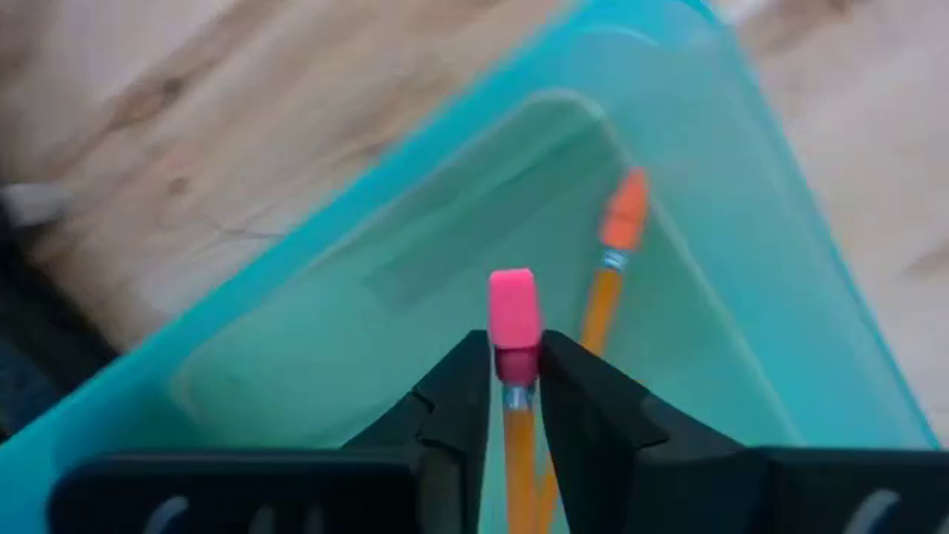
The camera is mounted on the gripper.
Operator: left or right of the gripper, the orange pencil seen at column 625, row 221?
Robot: right
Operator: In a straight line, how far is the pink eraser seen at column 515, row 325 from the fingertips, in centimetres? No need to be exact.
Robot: 1 cm
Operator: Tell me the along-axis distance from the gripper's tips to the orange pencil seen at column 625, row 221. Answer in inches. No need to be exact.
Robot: 2 in
